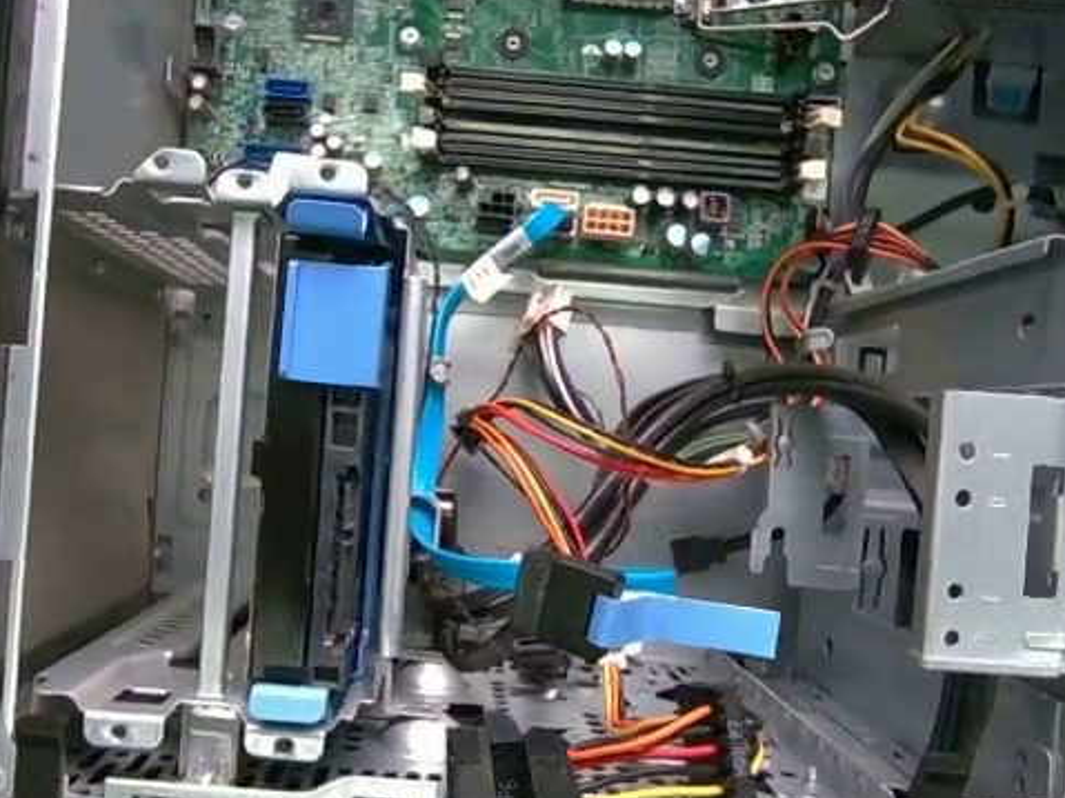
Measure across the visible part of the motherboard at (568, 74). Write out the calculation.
Actual size: about 23.6 cm
Edge pixels: (196, 42), (837, 98)
Size in the image = sqrt((837 - 196)^2 + (98 - 42)^2) = 643 px
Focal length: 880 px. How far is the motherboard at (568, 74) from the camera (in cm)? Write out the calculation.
Distance from the camera = focal length * actual size / size in the image = 880 * 23.6 / 643 = 32.3 cm
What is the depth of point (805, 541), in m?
0.291
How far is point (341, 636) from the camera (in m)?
0.197
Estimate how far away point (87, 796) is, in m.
0.182
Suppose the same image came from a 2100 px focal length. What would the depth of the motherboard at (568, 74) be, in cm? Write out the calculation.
Distance from the camera = focal length * actual size / size in the image = 2100 * 23.6 / 643 = 77.1 cm
